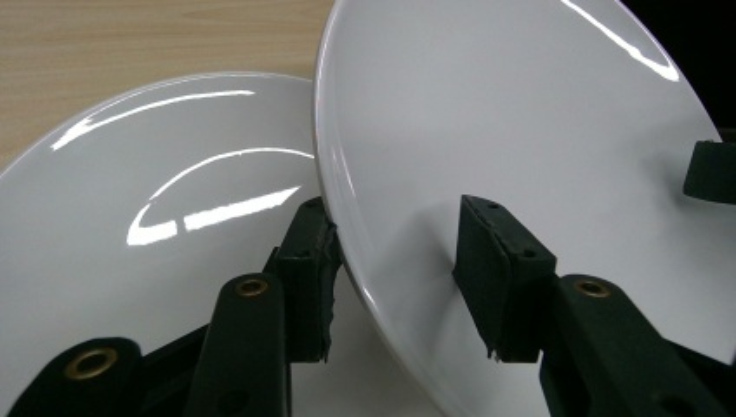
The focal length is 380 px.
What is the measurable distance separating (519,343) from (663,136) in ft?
0.521

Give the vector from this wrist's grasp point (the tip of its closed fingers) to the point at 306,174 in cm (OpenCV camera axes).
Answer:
(-3.9, -2.4, 6.6)

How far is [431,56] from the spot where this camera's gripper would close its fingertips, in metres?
0.055

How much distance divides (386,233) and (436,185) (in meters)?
0.022

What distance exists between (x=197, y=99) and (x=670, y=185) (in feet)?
0.705

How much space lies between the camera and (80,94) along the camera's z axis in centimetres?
16.7

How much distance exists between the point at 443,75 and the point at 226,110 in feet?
0.337

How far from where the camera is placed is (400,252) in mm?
91

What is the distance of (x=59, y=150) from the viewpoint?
0.133 metres

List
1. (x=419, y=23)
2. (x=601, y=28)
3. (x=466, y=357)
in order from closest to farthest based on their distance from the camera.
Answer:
(x=466, y=357)
(x=419, y=23)
(x=601, y=28)

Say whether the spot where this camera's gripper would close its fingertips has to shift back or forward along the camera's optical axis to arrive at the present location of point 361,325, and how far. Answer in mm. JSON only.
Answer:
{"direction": "forward", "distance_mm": 43}

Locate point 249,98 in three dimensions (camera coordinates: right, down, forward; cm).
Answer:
(-5.5, -5.1, 17.5)

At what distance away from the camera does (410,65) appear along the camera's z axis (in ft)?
0.355

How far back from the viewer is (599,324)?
0.193 feet

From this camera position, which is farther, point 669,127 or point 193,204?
point 669,127

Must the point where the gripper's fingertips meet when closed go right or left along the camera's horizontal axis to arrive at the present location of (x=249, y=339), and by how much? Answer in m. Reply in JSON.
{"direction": "left", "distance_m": 0.028}

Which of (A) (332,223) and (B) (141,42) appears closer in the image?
(A) (332,223)

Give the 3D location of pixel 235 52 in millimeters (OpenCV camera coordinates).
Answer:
(-74, -87, 210)

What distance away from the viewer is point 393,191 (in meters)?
0.094

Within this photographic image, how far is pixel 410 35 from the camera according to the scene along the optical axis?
11.1 cm

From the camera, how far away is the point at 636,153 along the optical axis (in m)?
0.167

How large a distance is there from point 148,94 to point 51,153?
42 millimetres

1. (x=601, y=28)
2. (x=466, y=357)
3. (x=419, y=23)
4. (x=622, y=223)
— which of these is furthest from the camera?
(x=601, y=28)

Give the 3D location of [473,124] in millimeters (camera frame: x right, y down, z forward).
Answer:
(34, -27, 120)

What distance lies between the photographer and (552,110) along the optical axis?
149 millimetres

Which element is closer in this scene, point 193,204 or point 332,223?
point 332,223
